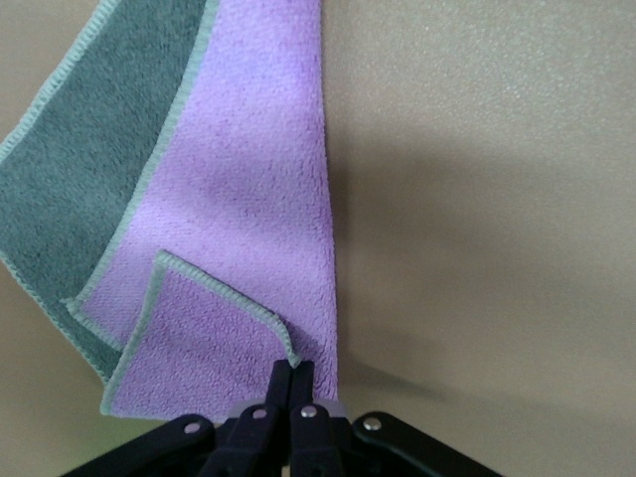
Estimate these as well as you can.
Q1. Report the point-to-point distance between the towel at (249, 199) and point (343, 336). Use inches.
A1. 2.9

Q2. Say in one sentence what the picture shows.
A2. A black gripper is at the edge of a folded purple and grey-green cloth lying on a beige surface.

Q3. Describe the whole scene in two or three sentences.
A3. A soft, fuzzy cloth in purple and grey-green with pale green stitched edges lies folded on a smooth beige surface. A black gripper reaches in from the bottom, with its fingertips together at a corner of the cloth. The right side of the surface is empty apart from a soft shadow.

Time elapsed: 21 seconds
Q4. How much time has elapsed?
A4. 21 seconds have elapsed.

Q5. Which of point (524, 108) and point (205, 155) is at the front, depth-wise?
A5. point (524, 108)

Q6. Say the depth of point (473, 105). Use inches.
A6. 5.1

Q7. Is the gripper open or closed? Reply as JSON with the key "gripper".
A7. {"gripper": "closed"}

